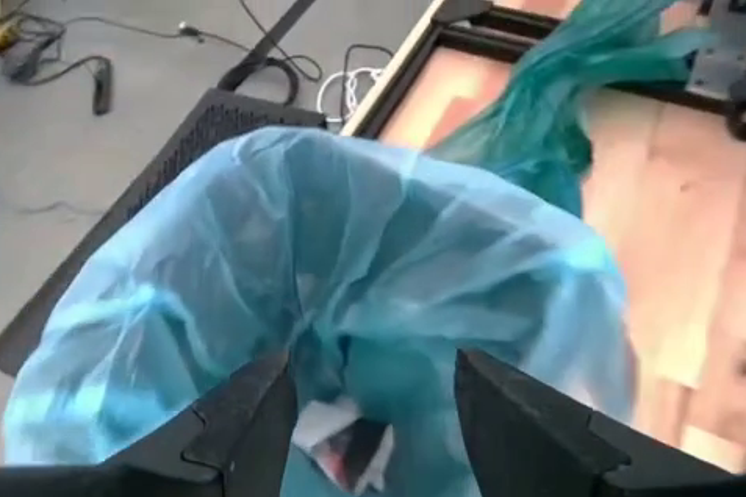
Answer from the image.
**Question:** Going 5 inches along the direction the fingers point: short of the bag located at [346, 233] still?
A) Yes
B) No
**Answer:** A

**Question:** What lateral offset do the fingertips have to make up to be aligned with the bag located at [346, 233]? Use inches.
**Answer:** left by 0.2 inches

